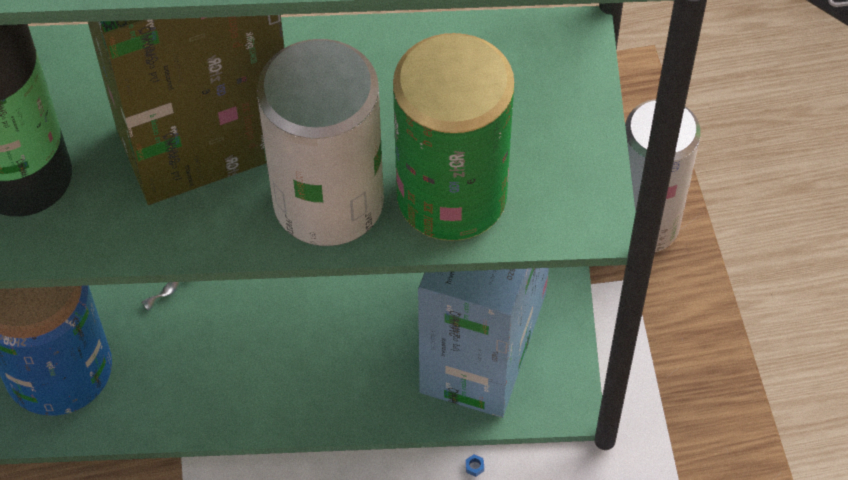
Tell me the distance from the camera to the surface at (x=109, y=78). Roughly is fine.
Roughly 1014 mm

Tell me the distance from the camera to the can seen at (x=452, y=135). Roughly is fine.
Roughly 971 mm

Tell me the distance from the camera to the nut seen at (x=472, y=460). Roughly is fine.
Roughly 1276 mm

